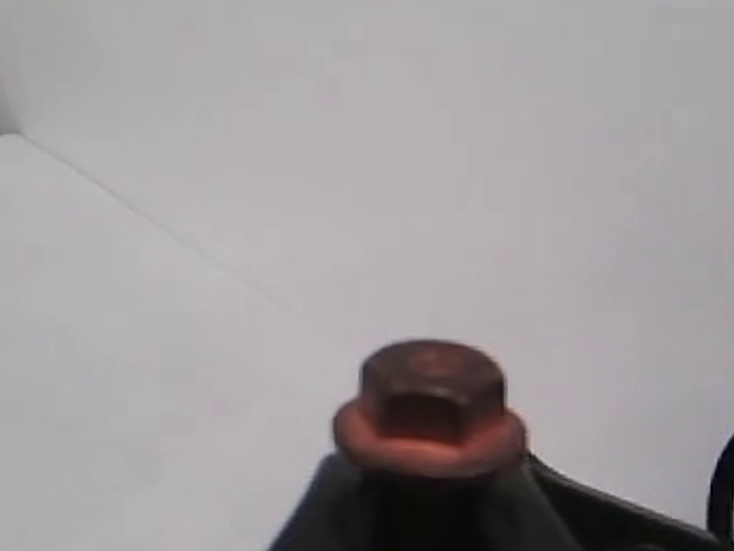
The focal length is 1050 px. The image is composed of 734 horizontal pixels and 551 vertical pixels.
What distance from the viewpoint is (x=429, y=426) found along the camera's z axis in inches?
4.10

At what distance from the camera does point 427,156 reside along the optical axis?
651 millimetres

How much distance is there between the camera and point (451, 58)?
2.063 ft

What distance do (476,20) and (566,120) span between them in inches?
3.12

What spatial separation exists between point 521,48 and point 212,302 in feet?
0.84

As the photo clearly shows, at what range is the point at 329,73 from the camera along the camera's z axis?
663 mm

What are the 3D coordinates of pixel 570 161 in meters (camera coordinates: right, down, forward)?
(0.120, -0.067, 0.616)

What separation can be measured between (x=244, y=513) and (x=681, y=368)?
0.895 ft

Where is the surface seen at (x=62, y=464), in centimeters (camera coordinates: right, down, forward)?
(-14.6, 9.1, 51.6)

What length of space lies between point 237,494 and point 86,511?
84 millimetres

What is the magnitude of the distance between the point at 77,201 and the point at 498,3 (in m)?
0.32

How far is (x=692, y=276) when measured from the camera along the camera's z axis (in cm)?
60.8

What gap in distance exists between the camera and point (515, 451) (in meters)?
0.11

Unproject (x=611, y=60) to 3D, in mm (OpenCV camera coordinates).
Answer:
(138, -121, 591)

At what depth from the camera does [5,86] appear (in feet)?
2.50

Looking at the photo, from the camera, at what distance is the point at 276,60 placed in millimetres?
675

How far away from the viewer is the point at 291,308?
721 millimetres

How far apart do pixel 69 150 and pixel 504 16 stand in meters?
0.33
